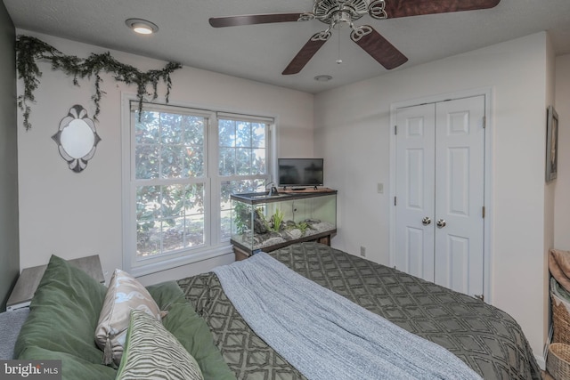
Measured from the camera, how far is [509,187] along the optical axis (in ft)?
7.41

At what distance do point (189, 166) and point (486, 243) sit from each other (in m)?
2.97

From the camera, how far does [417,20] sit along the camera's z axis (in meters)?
1.93

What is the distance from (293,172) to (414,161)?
1412 millimetres

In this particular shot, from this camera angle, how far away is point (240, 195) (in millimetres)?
3141

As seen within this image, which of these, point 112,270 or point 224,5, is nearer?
point 224,5

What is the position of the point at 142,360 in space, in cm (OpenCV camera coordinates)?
(-39, 47, 74)

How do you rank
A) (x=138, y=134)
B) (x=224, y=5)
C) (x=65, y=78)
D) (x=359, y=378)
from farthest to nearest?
(x=138, y=134) → (x=65, y=78) → (x=224, y=5) → (x=359, y=378)

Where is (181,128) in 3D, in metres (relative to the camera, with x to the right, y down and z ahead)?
(-1.11, -0.66, 2.89)

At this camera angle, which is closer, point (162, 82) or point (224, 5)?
point (224, 5)

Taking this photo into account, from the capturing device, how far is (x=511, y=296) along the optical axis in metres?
2.27

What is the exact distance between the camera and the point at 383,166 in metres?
3.15

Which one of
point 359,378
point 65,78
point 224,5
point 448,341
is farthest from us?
point 65,78

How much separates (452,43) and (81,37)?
3.05m

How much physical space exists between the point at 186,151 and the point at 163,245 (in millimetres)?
1018

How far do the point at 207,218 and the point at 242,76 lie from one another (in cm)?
169

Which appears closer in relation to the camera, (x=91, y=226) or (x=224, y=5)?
(x=224, y=5)

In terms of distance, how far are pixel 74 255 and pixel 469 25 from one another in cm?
361

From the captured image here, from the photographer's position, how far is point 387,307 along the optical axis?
1.48 meters

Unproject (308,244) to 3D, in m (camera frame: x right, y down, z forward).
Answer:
(0.22, 0.50, 2.47)

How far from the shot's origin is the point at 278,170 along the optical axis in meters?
3.49

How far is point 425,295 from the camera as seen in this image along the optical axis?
5.25 feet

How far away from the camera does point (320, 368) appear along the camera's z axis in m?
1.07
